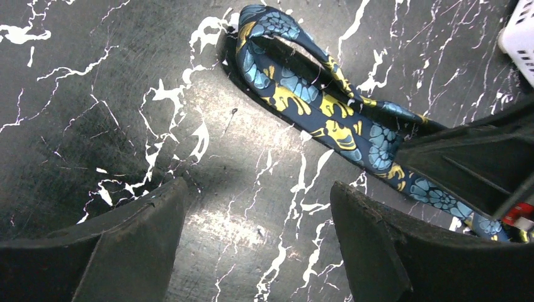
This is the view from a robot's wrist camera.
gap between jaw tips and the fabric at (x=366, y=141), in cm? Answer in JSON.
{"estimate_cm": 13.1}
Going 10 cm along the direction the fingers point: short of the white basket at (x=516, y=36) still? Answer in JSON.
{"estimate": true}
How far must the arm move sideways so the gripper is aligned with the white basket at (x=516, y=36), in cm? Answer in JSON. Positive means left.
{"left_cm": -26.9}
